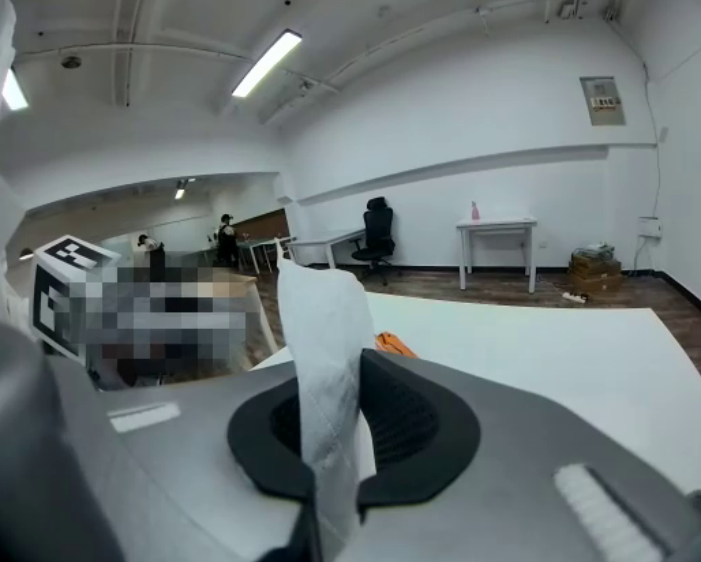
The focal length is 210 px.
Of the spot at pixel 274,277 and the spot at pixel 408,246, the one farther from the camera is the spot at pixel 274,277.
In the comparison between the spot at pixel 379,141 and the spot at pixel 244,160, the closer to the camera is the spot at pixel 379,141.
The distance from the camera to the spot at pixel 182,172 is 2.3 m.
In the real scene, the spot at pixel 408,246 and the spot at pixel 259,180 are separated by 3.8 m, point to point.
The spot at pixel 259,180 is at a depth of 4.2 m.
The distance from the camera to the spot at pixel 456,132 is 1.7 m.
